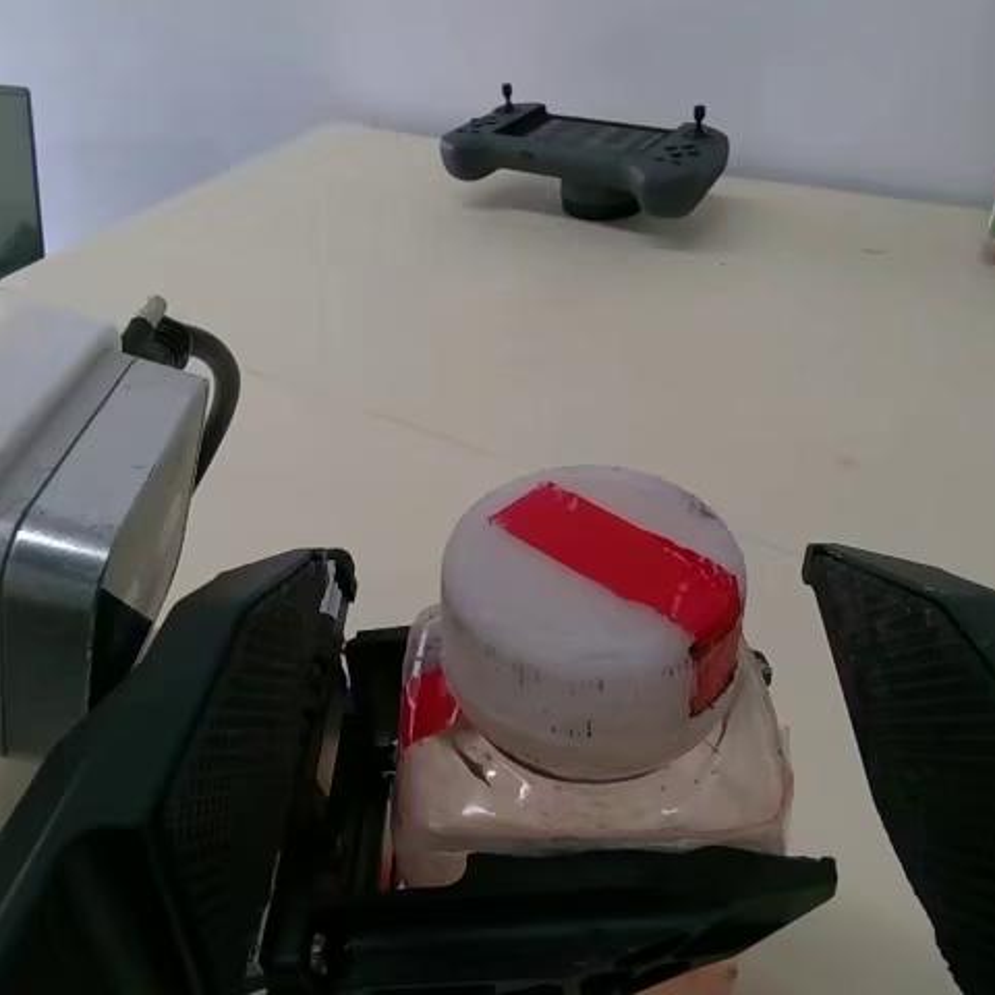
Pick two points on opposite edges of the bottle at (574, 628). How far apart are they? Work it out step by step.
Real size ~ 4.4 cm
Edge pixels: (559, 467), (595, 849)
Size in the image = sqrt((595 - 559)**2 + (849 - 467)**2) = 384 px
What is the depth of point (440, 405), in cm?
43.3
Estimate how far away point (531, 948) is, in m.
0.09
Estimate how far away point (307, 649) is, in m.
0.09
